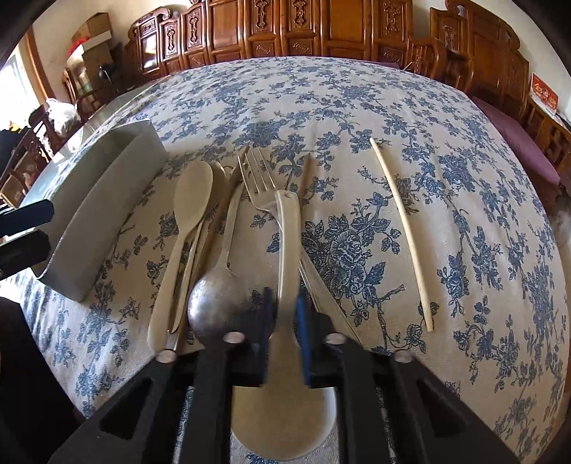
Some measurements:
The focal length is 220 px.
The 3D distance between point (103, 195) and point (268, 295) comes to seventeen centimetres.
The distance from point (159, 97) to point (385, 347) is sixty-four centimetres.
Along the camera's viewing axis, point (337, 150) is twenty-one centimetres out.
Point (268, 295) sits eleven centimetres from the camera.
From the lens, point (159, 97) is about forty-two centimetres away.
